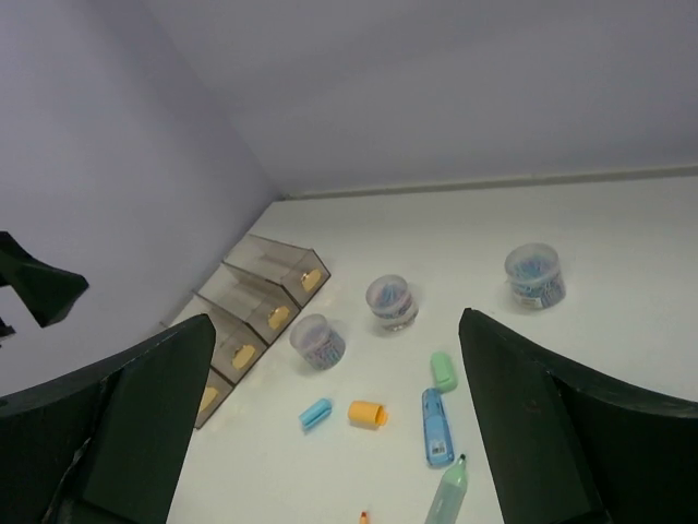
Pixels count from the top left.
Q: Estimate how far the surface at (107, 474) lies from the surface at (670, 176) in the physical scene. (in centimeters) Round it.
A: Estimated: 67 cm.
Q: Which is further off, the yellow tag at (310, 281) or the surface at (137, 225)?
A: It's the surface at (137, 225).
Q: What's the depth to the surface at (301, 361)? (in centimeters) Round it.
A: The depth is 62 cm.
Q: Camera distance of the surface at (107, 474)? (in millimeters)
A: 84 mm, roughly.
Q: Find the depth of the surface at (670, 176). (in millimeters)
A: The camera is 549 mm from the surface at (670, 176).
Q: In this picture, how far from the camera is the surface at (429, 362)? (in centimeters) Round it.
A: I'd estimate 52 cm.
